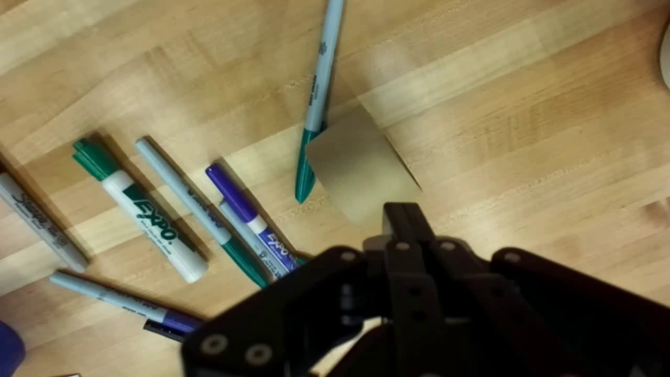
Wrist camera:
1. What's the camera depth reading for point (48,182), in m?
Around 0.270 meters
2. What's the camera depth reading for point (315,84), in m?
Around 0.238 meters
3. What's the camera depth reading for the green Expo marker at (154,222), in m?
Around 0.265 meters
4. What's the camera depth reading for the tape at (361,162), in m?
Around 0.203 meters
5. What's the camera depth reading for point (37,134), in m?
Around 0.258 meters
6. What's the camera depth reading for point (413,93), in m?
Around 0.249 meters
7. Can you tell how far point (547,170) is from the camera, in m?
Around 0.269 meters
